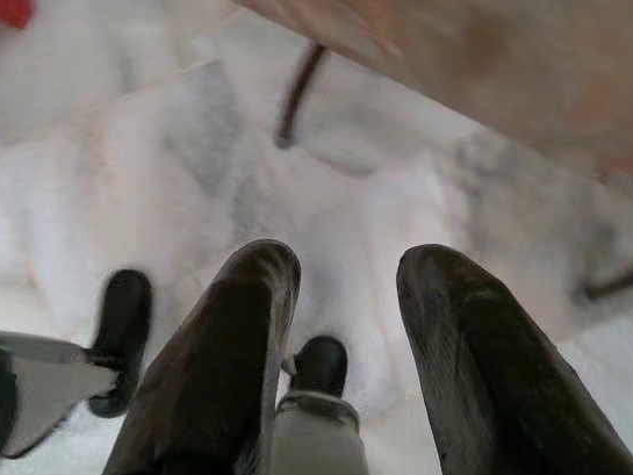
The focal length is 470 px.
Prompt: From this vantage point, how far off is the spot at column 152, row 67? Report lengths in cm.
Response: 68.2 centimetres.

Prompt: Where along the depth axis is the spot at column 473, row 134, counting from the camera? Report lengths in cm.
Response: 64.6 centimetres.

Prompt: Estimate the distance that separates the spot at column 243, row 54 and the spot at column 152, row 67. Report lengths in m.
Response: 0.135 metres.

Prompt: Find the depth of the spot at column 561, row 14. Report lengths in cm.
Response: 23.9 centimetres.

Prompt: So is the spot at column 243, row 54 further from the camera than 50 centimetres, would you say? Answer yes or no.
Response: Yes.

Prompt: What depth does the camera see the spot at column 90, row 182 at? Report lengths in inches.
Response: 26.8 inches.

